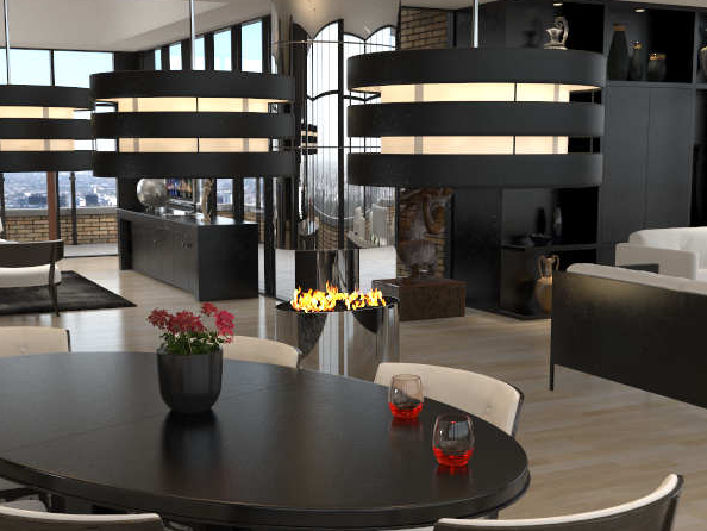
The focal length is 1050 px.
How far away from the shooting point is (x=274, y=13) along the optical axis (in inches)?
238

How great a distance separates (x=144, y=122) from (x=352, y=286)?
3.90 meters

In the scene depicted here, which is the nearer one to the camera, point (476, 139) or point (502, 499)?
point (476, 139)

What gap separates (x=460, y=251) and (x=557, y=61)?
7.91 m

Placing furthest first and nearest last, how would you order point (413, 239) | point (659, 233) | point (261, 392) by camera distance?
1. point (413, 239)
2. point (659, 233)
3. point (261, 392)

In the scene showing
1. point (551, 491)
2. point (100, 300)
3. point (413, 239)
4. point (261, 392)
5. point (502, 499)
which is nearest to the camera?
point (502, 499)

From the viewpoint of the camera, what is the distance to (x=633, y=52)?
31.3ft

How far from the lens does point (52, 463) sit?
7.93 ft

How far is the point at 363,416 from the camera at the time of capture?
2.85 meters

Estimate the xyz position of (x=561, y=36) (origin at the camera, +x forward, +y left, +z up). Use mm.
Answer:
(9321, -1831, 2018)

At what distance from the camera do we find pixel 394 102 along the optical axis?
2.02m

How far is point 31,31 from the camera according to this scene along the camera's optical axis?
513 inches

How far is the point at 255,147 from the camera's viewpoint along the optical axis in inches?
107

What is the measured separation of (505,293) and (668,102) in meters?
2.27

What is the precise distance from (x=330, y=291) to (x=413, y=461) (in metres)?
3.75

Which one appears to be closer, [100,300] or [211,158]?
[211,158]

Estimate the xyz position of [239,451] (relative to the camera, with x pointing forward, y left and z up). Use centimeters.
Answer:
(251, 27, -45)

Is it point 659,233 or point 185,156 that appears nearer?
point 185,156

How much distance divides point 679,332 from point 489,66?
386 cm

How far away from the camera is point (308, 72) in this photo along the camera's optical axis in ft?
19.6

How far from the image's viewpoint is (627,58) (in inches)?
368

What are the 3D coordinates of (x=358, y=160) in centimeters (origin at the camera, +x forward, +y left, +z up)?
(212, -1, 21)

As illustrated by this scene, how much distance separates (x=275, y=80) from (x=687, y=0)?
7416 mm
